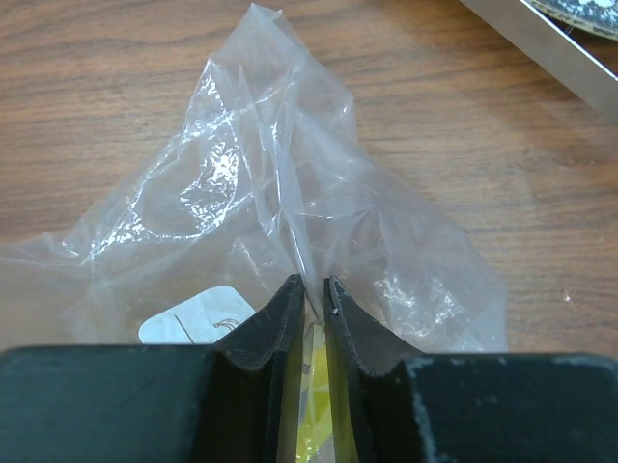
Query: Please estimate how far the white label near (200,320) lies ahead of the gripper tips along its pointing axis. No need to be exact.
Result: 2cm
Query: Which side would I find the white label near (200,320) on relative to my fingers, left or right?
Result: Left
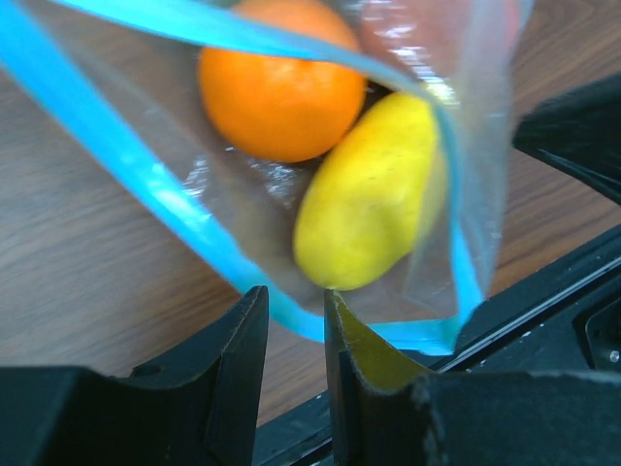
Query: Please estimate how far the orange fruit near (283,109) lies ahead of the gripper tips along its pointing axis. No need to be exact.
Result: 6cm
